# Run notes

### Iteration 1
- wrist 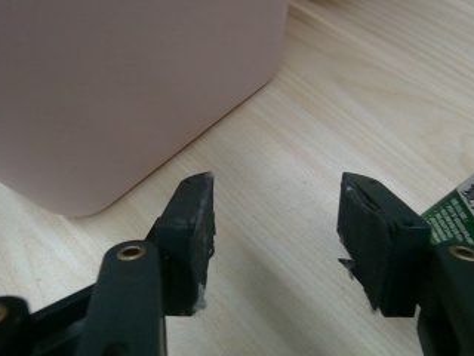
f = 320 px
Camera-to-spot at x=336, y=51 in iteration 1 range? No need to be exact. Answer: It's 8in away.
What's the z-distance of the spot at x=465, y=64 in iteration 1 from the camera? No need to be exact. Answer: Close to 8in.

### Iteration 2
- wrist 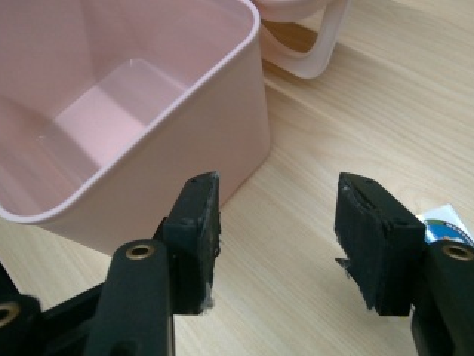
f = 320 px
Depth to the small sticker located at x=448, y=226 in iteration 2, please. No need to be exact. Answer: It's 6in away.

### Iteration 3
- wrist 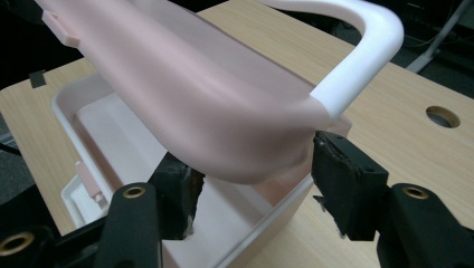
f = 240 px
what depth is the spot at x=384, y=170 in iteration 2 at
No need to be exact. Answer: It's roughly 10in from the lens.
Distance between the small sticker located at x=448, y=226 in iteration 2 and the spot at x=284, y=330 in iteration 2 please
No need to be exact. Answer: Estimated: 5in.
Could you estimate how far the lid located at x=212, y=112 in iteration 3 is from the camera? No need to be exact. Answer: Maybe 3in.
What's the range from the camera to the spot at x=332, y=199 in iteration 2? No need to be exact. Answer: Approximately 10in.
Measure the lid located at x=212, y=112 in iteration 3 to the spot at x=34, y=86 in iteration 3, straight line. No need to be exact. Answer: I'd say 19in.
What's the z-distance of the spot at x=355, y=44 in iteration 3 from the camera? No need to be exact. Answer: 66in.
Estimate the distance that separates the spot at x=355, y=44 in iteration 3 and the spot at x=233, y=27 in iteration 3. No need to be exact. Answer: Approximately 57in.
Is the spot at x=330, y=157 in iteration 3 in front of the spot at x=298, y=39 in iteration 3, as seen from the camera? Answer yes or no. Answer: Yes
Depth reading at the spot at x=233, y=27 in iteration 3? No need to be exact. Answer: Approximately 22in.
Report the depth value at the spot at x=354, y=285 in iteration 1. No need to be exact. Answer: It's about 5in away.
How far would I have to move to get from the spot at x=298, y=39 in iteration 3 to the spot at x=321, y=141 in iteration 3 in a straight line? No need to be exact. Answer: Straight line: 19in.
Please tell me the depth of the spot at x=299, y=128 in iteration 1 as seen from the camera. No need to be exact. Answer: That's 7in.
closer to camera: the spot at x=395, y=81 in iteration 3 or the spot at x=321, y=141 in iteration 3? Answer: The spot at x=321, y=141 in iteration 3 is nearer the lens.
